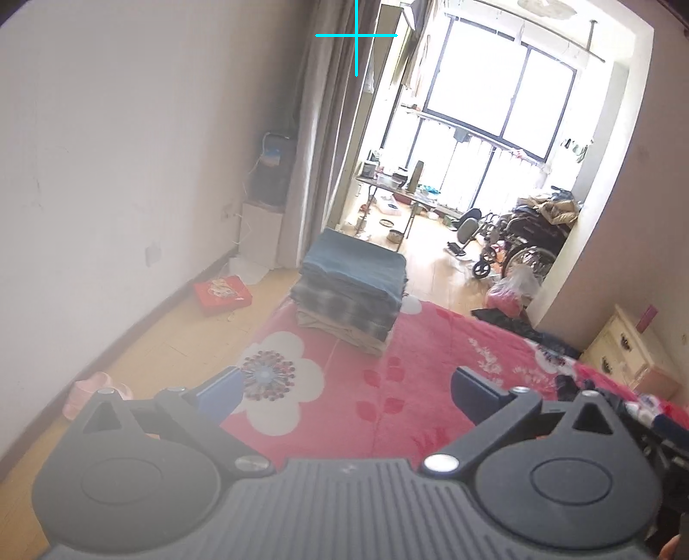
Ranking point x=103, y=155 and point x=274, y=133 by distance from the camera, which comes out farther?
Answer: Point x=274, y=133
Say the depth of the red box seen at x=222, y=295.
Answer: 1.47 metres
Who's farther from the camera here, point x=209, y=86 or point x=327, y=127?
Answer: Point x=327, y=127
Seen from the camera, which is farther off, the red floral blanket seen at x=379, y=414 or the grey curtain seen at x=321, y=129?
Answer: The grey curtain
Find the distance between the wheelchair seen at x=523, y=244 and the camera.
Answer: 2.11 metres
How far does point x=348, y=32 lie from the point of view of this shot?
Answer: 1.20 metres
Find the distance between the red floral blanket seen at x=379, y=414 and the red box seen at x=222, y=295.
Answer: 1.10 metres
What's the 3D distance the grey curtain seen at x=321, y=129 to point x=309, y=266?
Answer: 1.04 metres
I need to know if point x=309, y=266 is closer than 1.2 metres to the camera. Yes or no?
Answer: Yes
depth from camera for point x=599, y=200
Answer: 1.39 metres
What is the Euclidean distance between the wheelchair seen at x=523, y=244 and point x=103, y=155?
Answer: 2.48 metres
